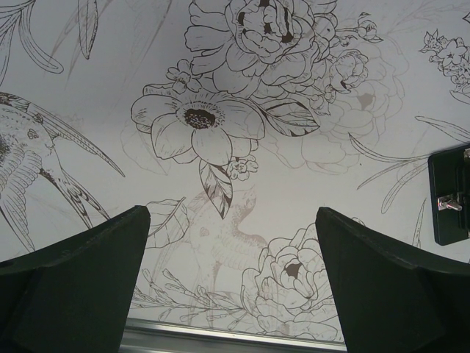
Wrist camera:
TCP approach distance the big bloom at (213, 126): 8.8cm.
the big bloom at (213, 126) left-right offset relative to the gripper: Left by 1.1cm.
